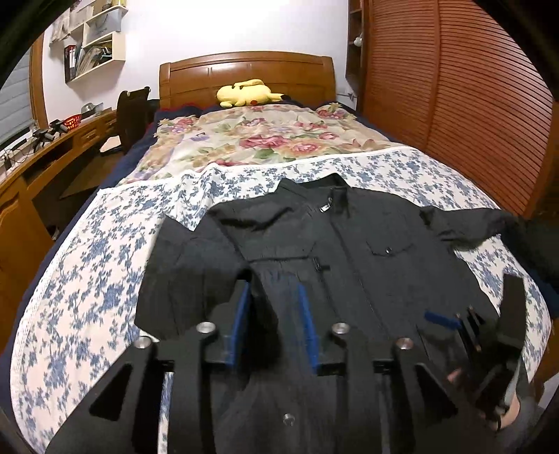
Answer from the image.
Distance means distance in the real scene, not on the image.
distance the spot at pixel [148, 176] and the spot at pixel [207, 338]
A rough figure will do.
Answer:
76 centimeters
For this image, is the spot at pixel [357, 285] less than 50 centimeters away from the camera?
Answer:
yes
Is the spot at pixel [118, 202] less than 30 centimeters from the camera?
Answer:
no
